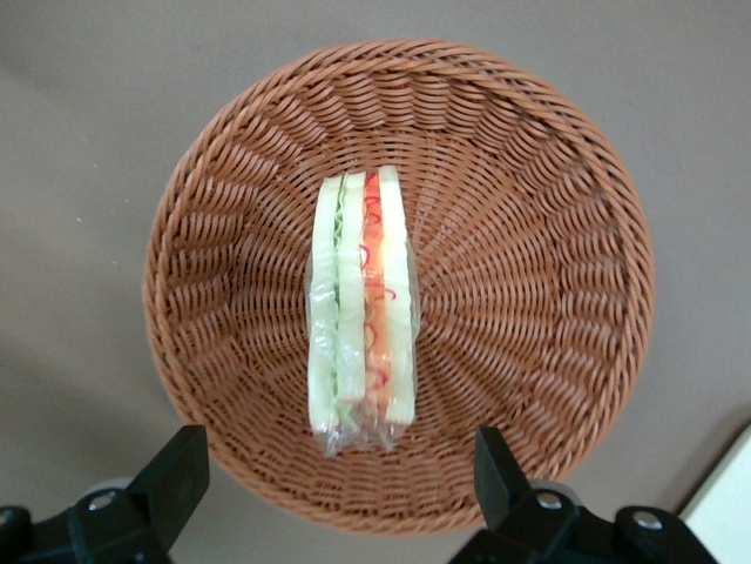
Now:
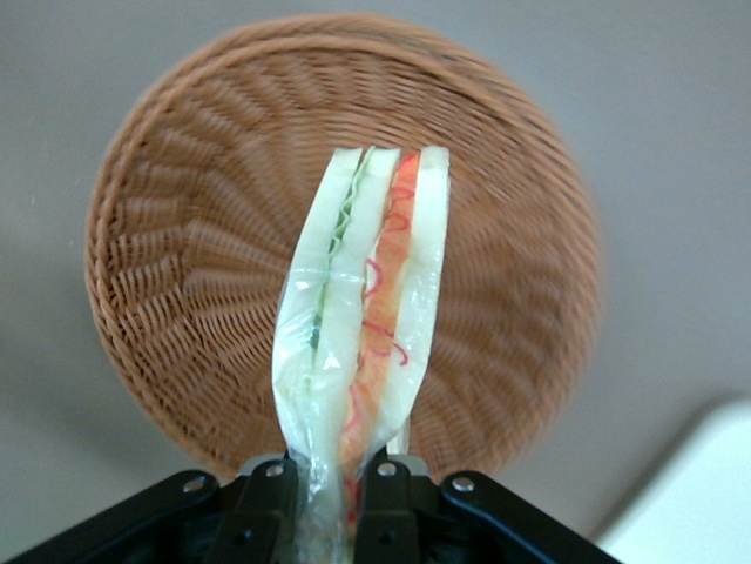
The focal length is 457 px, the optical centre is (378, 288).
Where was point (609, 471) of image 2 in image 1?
[652, 487]
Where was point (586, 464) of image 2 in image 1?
[629, 480]
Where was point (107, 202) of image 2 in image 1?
[173, 216]
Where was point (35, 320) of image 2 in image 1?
[69, 343]
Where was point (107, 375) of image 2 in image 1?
[141, 401]
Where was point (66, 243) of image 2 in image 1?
[109, 263]
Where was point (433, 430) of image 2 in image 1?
hidden
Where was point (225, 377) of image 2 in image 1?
[270, 399]
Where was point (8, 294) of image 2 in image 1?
[43, 316]
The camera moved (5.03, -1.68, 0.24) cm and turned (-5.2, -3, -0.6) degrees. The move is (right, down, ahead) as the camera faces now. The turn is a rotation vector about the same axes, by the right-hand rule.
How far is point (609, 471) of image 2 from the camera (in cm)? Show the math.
In image 1: (652, 487)
Lens distortion: small
Without the rotation = (652, 487) rotated by (5.2, 3, 0.6) degrees = (673, 448)
Parallax in x = 673 − 609 = 64 px
Pixels from centre = 673 − 378 = 295 px
Depth = (focal length × move right − pixels from centre × move ahead) / parallax = (457 × 5.03 − 295 × 0.24) / 64 = (2298.71 − 70.8) / 64 = 2227.91 / 64 = 34.8 cm
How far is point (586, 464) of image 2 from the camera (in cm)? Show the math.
In image 1: (629, 480)
Lens distortion: small
Without the rotation = (629, 480) rotated by (5.2, 3, 0.6) degrees = (650, 440)
Parallax in x = 650 − 586 = 64 px
Pixels from centre = 650 − 378 = 272 px
Depth = (focal length × move right − pixels from centre × move ahead) / parallax = (457 × 5.03 − 272 × 0.24) / 64 = (2298.71 − 65.28) / 64 = 2233.43 / 64 = 34.9 cm
